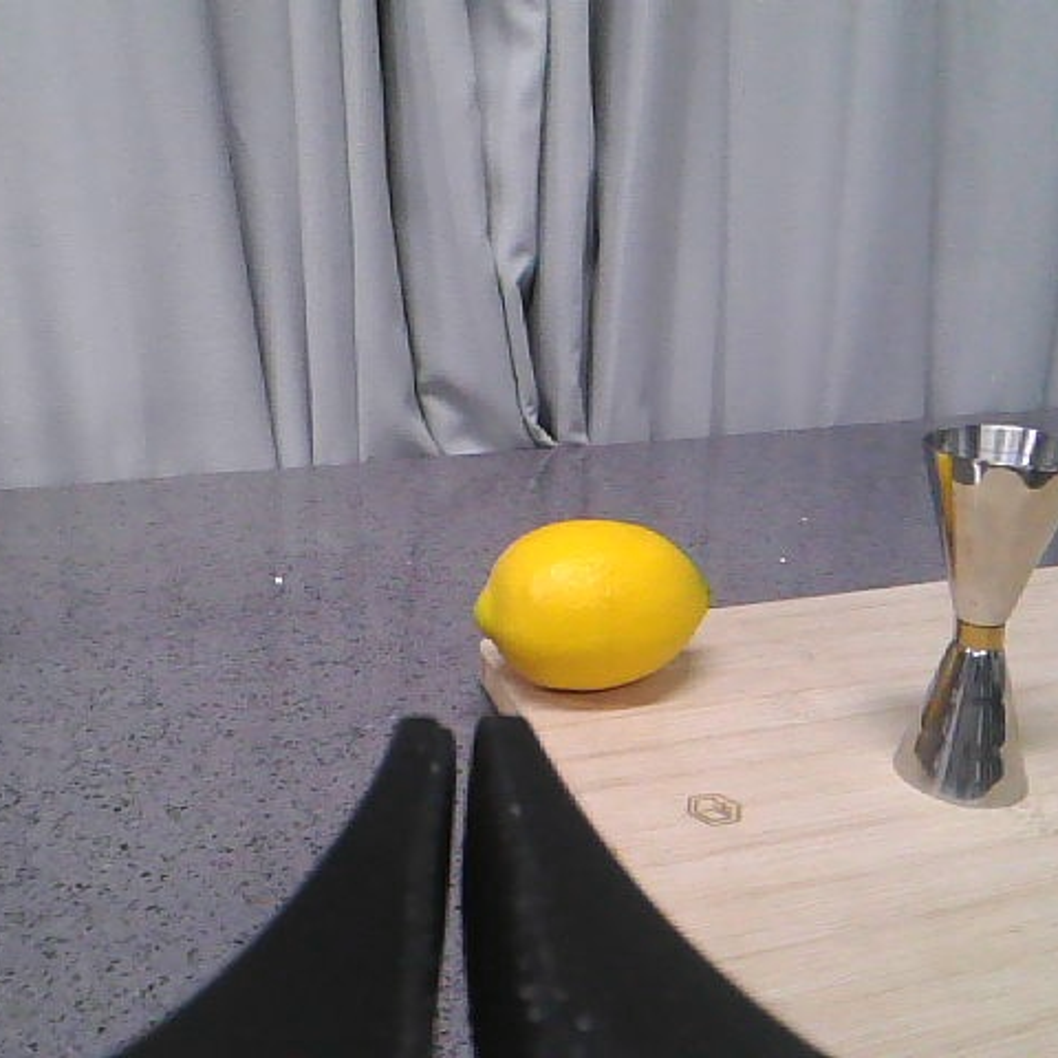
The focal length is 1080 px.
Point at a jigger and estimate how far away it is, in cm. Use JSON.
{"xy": [1003, 483], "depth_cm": 32.8}
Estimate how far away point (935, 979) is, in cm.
28.0
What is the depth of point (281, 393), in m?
0.759
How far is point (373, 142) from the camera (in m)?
0.700
